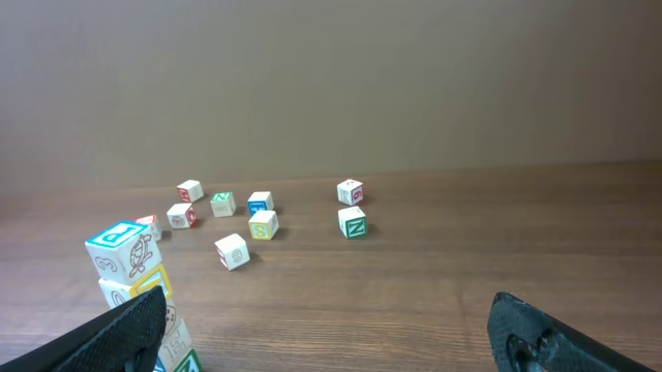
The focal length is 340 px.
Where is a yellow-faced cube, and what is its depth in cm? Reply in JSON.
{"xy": [263, 222], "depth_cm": 46.4}
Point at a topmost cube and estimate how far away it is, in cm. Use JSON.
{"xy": [350, 187], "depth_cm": 53.2}
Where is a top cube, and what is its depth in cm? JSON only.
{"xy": [122, 249], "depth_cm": 21.1}
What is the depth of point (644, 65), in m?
0.510
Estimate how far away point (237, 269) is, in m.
0.418
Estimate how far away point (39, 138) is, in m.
0.691
